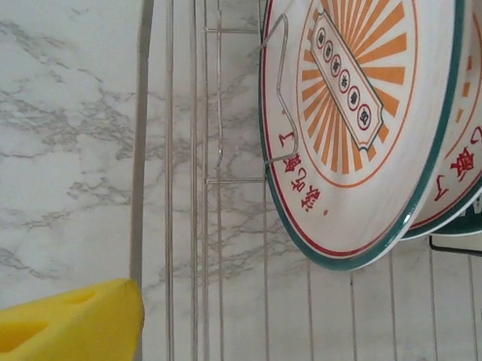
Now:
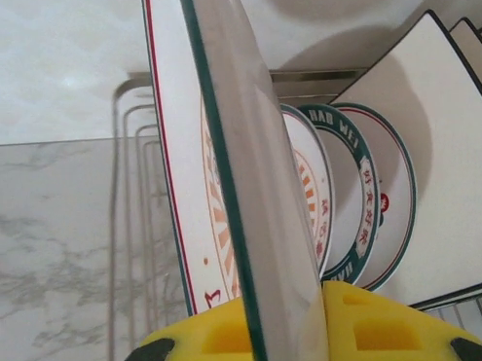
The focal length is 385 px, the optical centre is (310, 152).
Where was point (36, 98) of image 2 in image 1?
out of view
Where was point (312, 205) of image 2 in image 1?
[466, 86]
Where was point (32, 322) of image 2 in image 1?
[65, 168]
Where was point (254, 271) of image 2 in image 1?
moved
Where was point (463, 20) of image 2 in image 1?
out of view
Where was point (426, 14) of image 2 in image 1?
out of view
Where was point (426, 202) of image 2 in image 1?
out of view
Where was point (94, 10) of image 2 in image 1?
out of view
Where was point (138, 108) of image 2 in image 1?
out of view
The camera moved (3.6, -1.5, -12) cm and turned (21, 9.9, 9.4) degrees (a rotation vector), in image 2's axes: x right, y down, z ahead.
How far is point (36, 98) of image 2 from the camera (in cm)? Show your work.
In image 1: out of view, so can't triangulate
Estimated depth ~ 35.2 cm
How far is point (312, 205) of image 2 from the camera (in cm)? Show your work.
In image 1: (466, 86)
Lens distortion: small
With the camera's turn undone = (466, 86) rotated by (-21, -9.9, -9.4) degrees = (391, 210)
Parallax in x = 391 - 312 = 79 px
Pixels from centre = 391 - 310 = 81 px
Depth = (focal length * move right - pixels from centre * move ahead) / parallax = (385 * 3.6 - 81 * (-12)) / 79 = (1386 - (-972)) / 79 = 2358 / 79 = 29.8 cm
